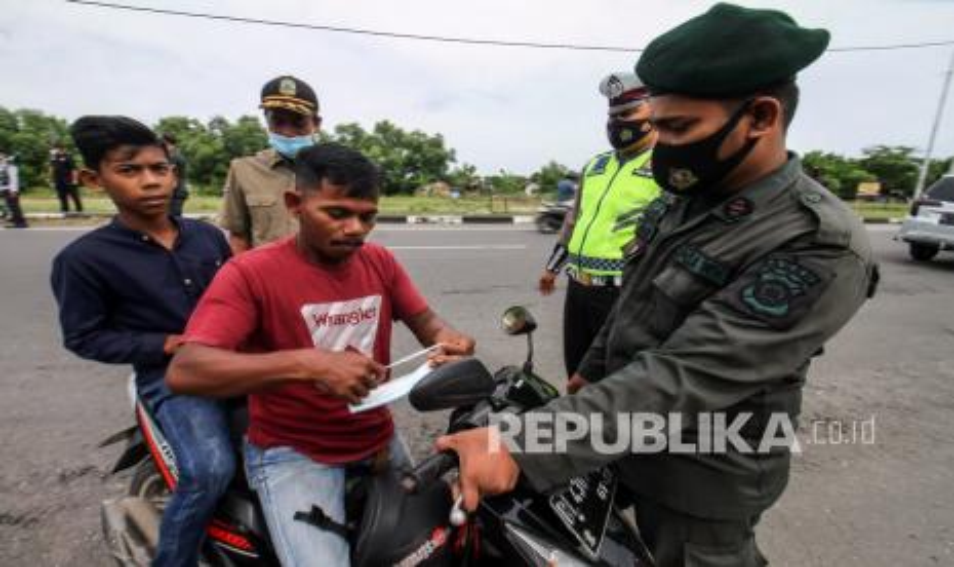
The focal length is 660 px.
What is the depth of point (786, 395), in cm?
95.1
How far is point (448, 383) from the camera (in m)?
0.885
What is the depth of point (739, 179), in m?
0.923
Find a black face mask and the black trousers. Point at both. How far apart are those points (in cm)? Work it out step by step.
Black face mask: at (698, 161), depth ≈ 90.7 cm
Black trousers: at (583, 319), depth ≈ 186.1 cm
Gap across the image ≈ 27.0 cm
Depth gap = 186.1 - 90.7 = 95.4 cm
Straight-line distance = sqrt(gap across the image^2 + depth gap^2) = sqrt(27.0^2 + 95.4^2) = 99.1 cm
